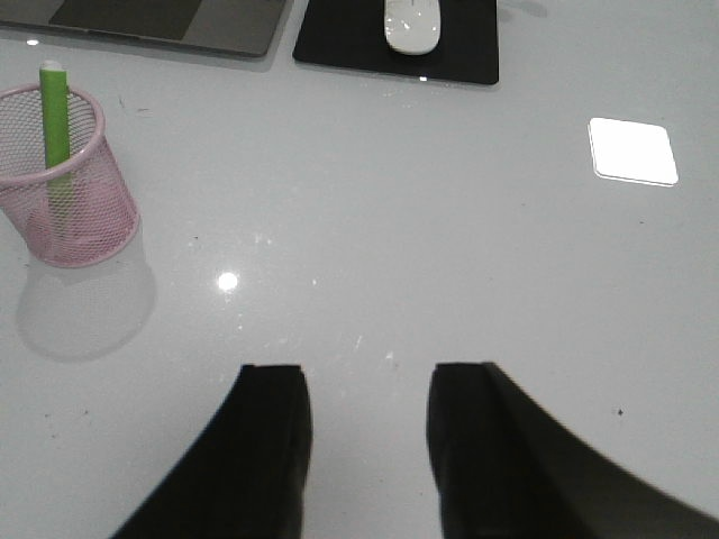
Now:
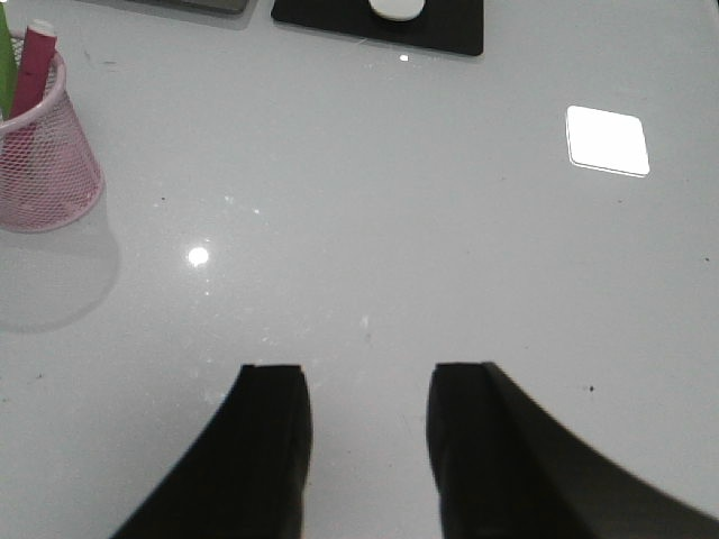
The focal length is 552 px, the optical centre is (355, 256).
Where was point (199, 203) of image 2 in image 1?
[228, 235]
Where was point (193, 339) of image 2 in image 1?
[223, 363]
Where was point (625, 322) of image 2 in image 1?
[650, 337]
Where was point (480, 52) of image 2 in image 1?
[496, 80]
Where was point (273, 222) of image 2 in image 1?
[297, 250]
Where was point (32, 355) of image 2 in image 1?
[75, 381]
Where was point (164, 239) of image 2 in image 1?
[196, 270]
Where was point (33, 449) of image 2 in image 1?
[75, 470]
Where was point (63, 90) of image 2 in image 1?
[102, 136]
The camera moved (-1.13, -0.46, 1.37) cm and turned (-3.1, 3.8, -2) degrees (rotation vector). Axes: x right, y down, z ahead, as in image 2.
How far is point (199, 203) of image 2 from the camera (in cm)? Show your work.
In image 1: (228, 235)
Lens distortion: small
Corrected for the turn = (228, 235) rotated by (3.1, -3.8, 2) degrees = (190, 199)
Parallax in x = 190 − 199 = -9 px, too small to triangulate
Estimated depth ≈ 41.2 cm
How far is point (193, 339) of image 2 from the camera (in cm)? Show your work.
In image 1: (223, 363)
Lens distortion: small
Corrected for the turn = (223, 363) rotated by (3.1, -3.8, 2) degrees = (182, 329)
Parallax in x = 182 − 193 = -11 px
Pixels from centre = 182 − 355 = -173 px
Depth = (focal length × move right − pixels from centre × move ahead) ÷ parallax = (552 × (-1.13) − (-173) × 1.37) ÷ (-11) = (-623.76 − (-237.01)) ÷ (-11) = -386.75 ÷ (-11) = 35.2 cm
